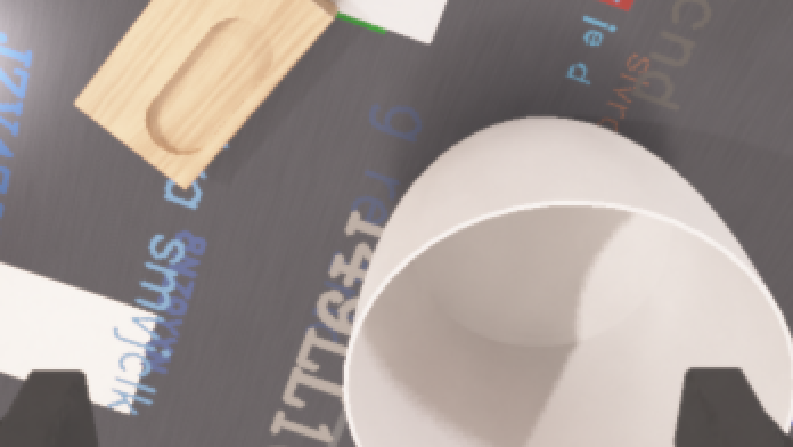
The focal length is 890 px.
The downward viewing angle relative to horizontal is 62°.
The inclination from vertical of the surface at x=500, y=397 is 13°.
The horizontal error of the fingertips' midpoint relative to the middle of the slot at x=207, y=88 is 9.1 centimeters.
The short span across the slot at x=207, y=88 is 2.5 centimeters.
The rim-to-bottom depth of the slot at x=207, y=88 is 0.5 centimeters.
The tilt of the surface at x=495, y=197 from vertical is 0°.
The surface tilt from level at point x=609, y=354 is 72°.
